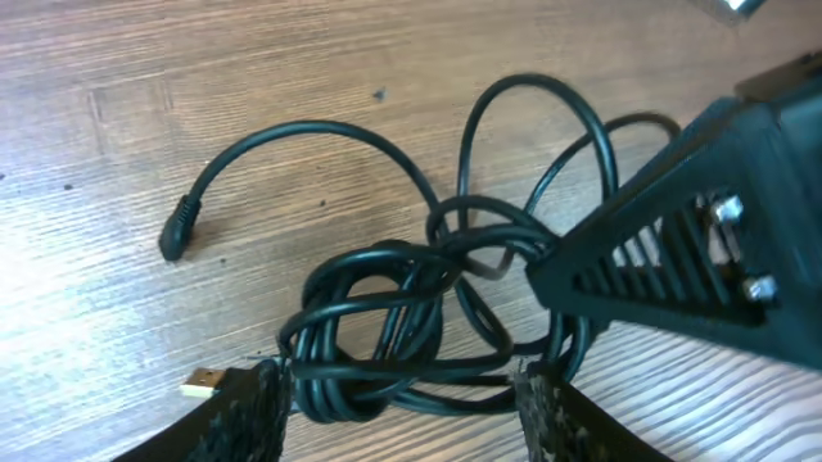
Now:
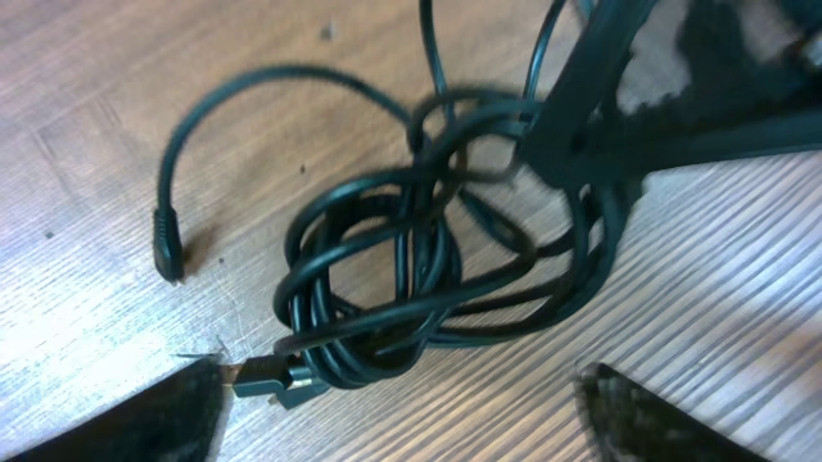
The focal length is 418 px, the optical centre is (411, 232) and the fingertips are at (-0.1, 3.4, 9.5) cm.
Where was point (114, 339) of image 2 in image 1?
[95, 303]
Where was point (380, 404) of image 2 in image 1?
[323, 435]
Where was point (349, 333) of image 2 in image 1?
[339, 376]
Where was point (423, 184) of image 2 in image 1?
[433, 266]
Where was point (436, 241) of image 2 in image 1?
[428, 316]
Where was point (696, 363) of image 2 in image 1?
out of view
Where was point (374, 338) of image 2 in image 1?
[354, 384]
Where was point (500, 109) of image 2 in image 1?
[520, 232]
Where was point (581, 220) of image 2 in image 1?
[559, 333]
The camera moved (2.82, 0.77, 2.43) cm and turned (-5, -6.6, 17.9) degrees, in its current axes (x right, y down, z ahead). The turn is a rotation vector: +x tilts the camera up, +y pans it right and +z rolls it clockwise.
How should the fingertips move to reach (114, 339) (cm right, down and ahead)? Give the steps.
Same point in image 1: (95, 303)
Lens distortion: small
Corrected for the turn = (95, 303) rotated by (5, 6.6, -17.9) degrees = (197, 341)
Parallax in x = 197 - 114 = 83 px
Pixels from centre = 197 - 411 = -214 px
Depth = (focal length * move right - pixels from centre * move ahead) / parallax = (418 * 2.82 - (-214) * 2.43) / 83 = (1178.76 - (-520.02)) / 83 = 1698.78 / 83 = 20.5 cm
Right of the camera ~ -14.8 cm
Down from the camera ~ 5.3 cm
From the fingertips = (right, down, depth) - fingertips = (-14.8, 5.3, 20.5) - (-0.1, 3.4, 9.5) = (-14.7, 1.9, 11.0) cm
Between the fingers? no
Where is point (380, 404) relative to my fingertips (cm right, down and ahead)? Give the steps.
Same point in image 1: (323, 435)
Lens distortion: small
Corrected for the turn = (323, 435) rotated by (5, 6.6, -17.9) degrees = (432, 399)
Parallax in x = 432 - 380 = 52 px
Pixels from centre = 432 - 411 = 21 px
Depth = (focal length * move right - pixels from centre * move ahead) / parallax = (418 * 2.82 - 21 * 2.43) / 52 = (1178.76 - 51.03) / 52 = 1127.73 / 52 = 21.7 cm
Right of the camera = (x - centre x) * depth / focal length = (380 - 411) * 21.7 / 418 = -1.6 cm
Down from the camera = (y - centre y) * depth / focal length = (404 - 232) * 21.7 / 418 = 8.9 cm
From the fingertips = (right, down, depth) - fingertips = (-1.6, 8.9, 21.7) - (-0.1, 3.4, 9.5) = (-1.5, 5.5, 12.2) cm
Between the fingers? no
